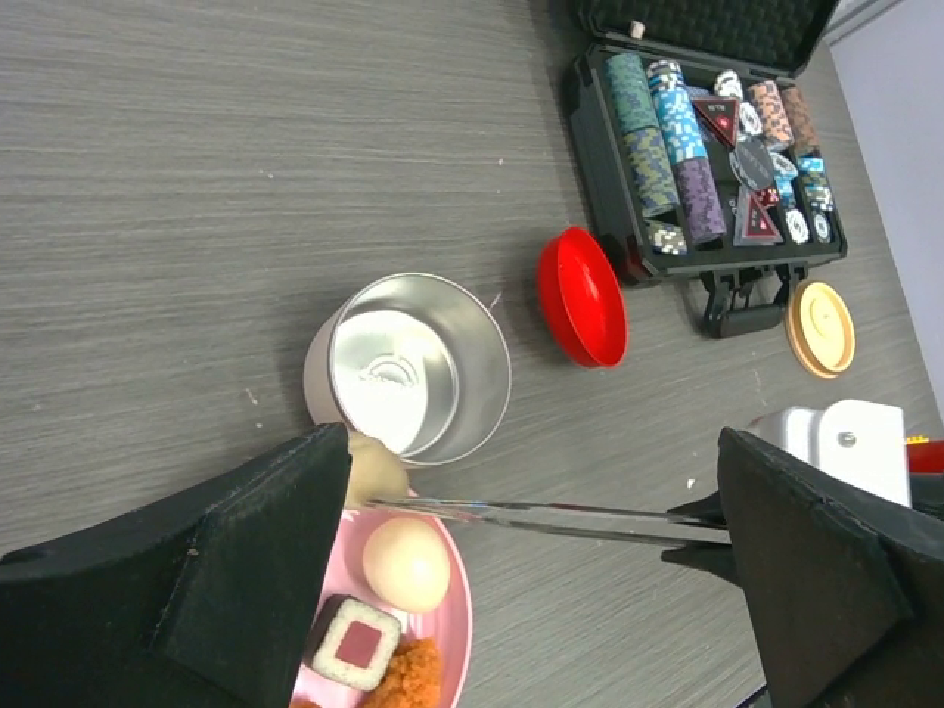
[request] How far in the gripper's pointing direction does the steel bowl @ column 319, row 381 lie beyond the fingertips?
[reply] The steel bowl @ column 319, row 381: 13.8 cm.
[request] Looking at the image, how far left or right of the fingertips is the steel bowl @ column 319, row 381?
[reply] My estimate is 12.2 cm left.
